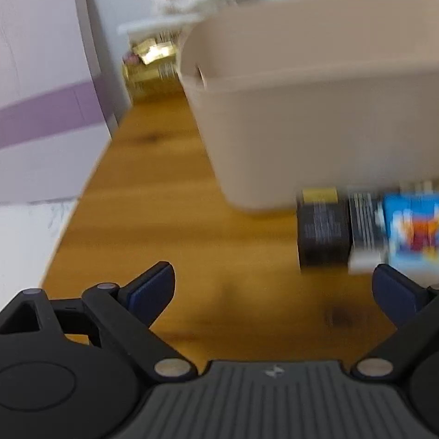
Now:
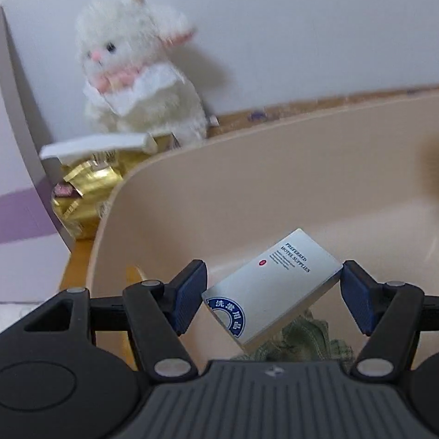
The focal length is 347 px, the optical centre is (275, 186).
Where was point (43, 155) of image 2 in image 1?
[120, 30]
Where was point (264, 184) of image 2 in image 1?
[292, 39]
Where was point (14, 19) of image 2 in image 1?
out of view
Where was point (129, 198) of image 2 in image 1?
[202, 30]
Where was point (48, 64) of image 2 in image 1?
out of view
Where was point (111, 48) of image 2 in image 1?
out of view
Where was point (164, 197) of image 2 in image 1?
[223, 38]
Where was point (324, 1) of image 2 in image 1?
out of view
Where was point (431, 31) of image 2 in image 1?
out of view
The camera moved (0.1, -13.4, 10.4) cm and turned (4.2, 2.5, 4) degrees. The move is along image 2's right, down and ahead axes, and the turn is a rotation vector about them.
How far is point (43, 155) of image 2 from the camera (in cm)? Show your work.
Same point in image 1: (120, 30)
Lens distortion: too large to triangulate
Depth by eye ≈ 30.6 cm
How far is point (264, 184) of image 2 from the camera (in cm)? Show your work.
Same point in image 1: (292, 39)
Lens distortion: too large to triangulate
Depth by eye ≈ 26.6 cm
